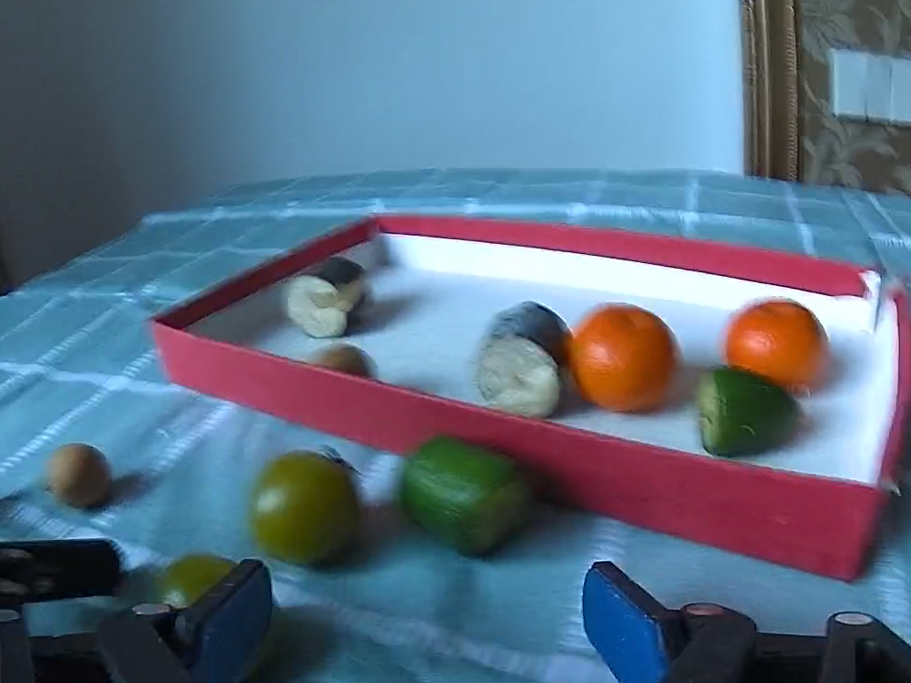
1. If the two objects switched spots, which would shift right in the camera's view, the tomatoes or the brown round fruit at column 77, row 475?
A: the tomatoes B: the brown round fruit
B
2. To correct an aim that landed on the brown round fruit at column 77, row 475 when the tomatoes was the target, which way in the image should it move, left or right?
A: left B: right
B
